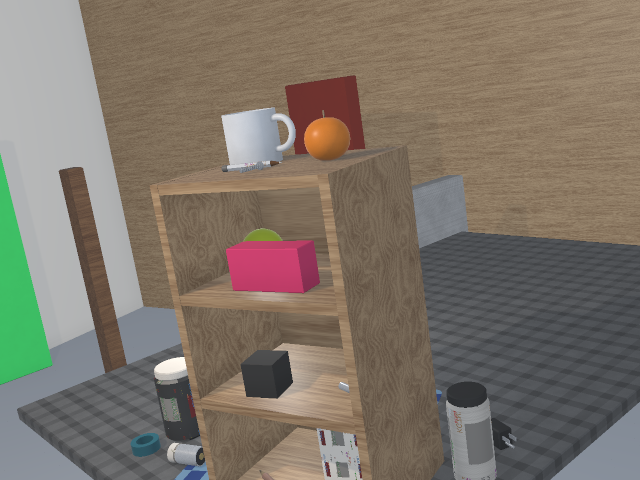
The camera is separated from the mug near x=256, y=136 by 1.007 m.
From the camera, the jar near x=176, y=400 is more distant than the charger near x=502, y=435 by 0.167 m.
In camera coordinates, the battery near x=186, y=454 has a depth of 1.188 m.
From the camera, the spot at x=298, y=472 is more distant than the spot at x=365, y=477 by 0.198 m.
